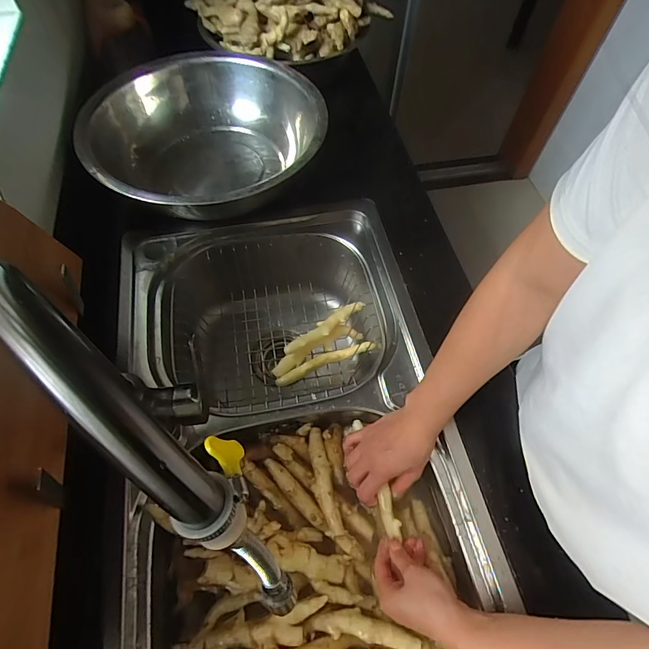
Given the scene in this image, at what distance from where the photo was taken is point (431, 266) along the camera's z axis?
621 millimetres

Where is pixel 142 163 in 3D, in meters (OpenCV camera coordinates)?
(-0.312, -0.277, 0.707)

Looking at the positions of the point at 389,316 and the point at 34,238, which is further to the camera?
the point at 389,316

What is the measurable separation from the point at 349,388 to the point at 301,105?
1.641ft

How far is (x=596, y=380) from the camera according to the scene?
0.942ft

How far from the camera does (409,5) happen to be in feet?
4.305

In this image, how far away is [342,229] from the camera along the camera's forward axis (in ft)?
2.304

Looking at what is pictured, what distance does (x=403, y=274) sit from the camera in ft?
2.032

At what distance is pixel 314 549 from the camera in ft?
1.579

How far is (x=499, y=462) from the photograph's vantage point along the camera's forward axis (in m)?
0.479

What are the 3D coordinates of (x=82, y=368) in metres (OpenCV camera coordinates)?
(-0.097, 0.018, 0.165)

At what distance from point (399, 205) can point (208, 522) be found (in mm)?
599

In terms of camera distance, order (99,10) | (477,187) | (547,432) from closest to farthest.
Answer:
(547,432) < (99,10) < (477,187)

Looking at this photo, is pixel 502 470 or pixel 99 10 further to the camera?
pixel 99 10

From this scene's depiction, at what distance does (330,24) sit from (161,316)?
624mm

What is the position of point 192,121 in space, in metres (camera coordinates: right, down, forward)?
(-0.248, -0.381, 0.774)

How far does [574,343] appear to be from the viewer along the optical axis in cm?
31.9

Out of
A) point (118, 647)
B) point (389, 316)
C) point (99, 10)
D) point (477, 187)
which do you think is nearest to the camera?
point (118, 647)

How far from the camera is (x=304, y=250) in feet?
2.498

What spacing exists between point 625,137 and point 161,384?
52.9cm

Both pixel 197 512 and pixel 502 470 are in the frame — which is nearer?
pixel 197 512

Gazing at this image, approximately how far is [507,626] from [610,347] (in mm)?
263

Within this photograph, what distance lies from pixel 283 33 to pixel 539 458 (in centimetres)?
77.9
